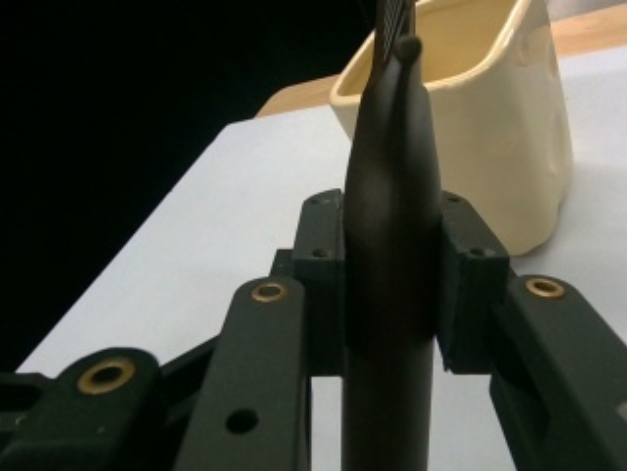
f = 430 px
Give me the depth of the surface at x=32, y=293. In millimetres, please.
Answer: 971
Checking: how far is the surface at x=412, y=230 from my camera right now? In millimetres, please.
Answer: 84
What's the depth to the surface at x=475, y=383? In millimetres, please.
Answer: 187
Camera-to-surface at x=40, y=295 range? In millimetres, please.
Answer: 983
